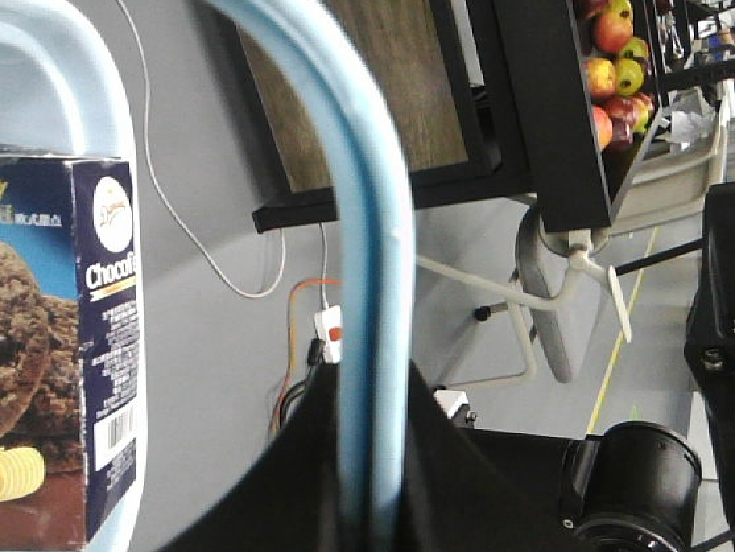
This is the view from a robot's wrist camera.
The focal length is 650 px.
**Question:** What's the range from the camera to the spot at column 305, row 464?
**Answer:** approx. 0.08 m

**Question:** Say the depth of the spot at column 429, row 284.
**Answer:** approx. 2.20 m

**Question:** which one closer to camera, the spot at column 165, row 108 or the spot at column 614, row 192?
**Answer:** the spot at column 614, row 192

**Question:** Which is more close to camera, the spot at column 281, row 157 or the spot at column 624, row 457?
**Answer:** the spot at column 624, row 457

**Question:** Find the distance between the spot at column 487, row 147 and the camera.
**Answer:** approx. 1.25 m

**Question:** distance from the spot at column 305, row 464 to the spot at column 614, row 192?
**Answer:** approx. 1.12 m

